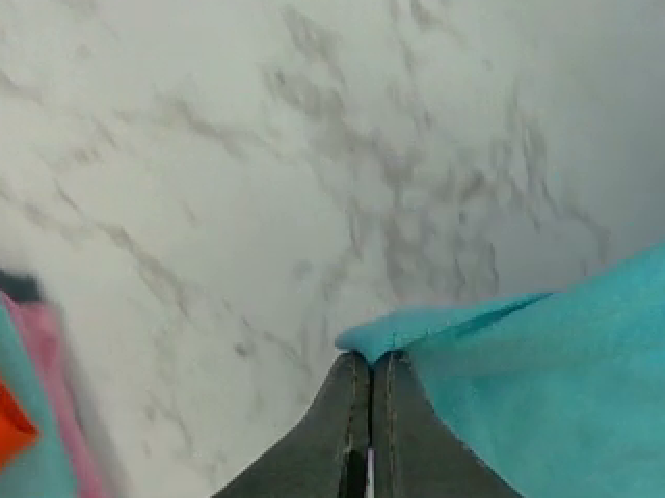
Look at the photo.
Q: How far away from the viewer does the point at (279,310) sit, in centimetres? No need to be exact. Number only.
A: 53
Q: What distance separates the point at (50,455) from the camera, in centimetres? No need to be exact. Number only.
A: 44
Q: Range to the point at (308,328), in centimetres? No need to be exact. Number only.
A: 53
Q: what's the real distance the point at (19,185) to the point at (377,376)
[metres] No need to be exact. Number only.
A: 0.50
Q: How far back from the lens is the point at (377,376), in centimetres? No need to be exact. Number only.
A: 12
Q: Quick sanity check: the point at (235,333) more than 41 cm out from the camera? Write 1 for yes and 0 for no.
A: 1
